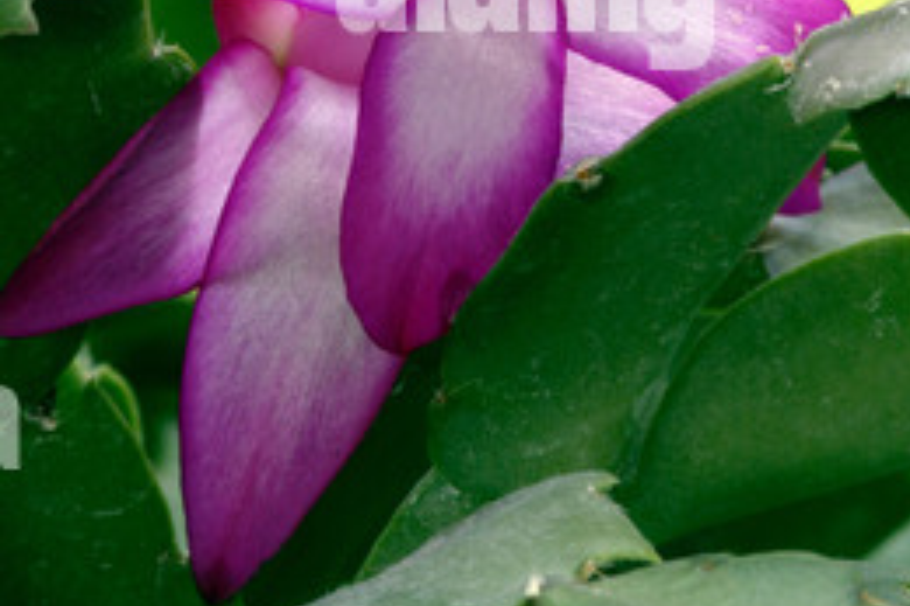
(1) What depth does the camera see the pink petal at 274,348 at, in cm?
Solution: Close to 21.0cm.
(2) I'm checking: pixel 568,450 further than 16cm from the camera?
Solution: Yes.
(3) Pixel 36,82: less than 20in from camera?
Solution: Yes.
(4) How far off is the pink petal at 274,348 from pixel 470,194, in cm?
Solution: I'd say 1.6cm.
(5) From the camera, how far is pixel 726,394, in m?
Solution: Somewhere near 0.212m.
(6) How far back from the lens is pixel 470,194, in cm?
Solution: Depth: 20.7cm.
